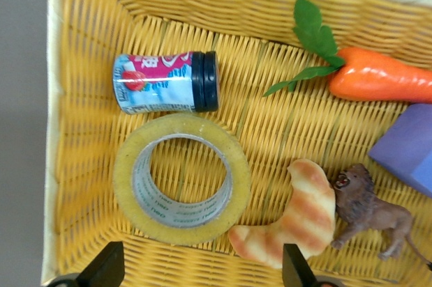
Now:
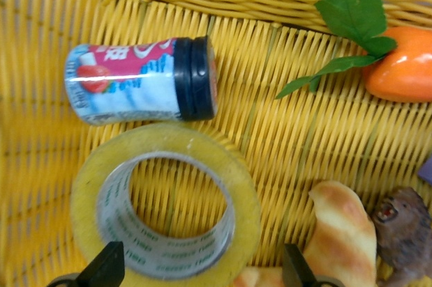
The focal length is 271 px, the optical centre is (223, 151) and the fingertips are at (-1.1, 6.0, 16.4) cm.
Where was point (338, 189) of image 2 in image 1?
[308, 164]
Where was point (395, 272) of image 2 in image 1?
[348, 225]
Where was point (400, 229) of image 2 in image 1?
[351, 193]
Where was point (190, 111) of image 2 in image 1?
[202, 104]
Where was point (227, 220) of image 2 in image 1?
[226, 185]
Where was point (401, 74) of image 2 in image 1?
[351, 81]
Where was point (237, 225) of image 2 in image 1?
[234, 187]
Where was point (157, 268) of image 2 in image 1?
[174, 220]
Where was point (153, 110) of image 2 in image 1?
[175, 103]
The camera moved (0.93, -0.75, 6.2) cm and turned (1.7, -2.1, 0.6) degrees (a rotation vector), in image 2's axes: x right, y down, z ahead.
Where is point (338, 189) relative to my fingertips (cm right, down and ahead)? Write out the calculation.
In image 1: (308, 164)
Lens distortion: small
With the camera's turn undone = (308, 164) rotated by (-1.7, 2.1, -0.6) degrees = (319, 171)
Disparity in x = 319 - 338 = -19 px
Pixels from centre = 319 - 223 = 96 px
Depth = (focal length * move right - pixels from centre * move ahead) / disparity = (271 * 0.93 - 96 * 6.2) / (-19) = (252.03 - 595.2) / (-19) = -343.17 / (-19) = 18.1 cm
Right of the camera = (x - centre x) * depth / focal length = (338 - 223) * 18.1 / 271 = 7.7 cm
Down from the camera = (y - centre y) * depth / focal length = (189 - 151) * 18.1 / 271 = 2.5 cm
From the fingertips = (right, down, depth) - fingertips = (7.7, 2.5, 18.1) - (-1.1, 6.0, 16.4) = (8.8, -3.5, 1.7) cm
Between the fingers? no
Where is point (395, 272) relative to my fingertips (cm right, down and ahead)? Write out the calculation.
In image 1: (348, 225)
Lens distortion: small
With the camera's turn undone = (348, 225) rotated by (-1.7, 2.1, -0.6) degrees = (362, 234)
Disparity in y = 234 - 272 = -38 px
Pixels from centre = 234 - 151 = 83 px
Depth = (focal length * move down - pixels from centre * move ahead) / disparity = (271 * (-0.75) - 83 * 6.2) / (-38) = (-203.25 - 514.6) / (-38) = -717.85 / (-38) = 18.9 cm
Right of the camera ~ 12.1 cm
Down from the camera ~ 8.6 cm
From the fingertips = (right, down, depth) - fingertips = (12.1, 8.6, 18.9) - (-1.1, 6.0, 16.4) = (13.2, 2.6, 2.5) cm
Between the fingers? no
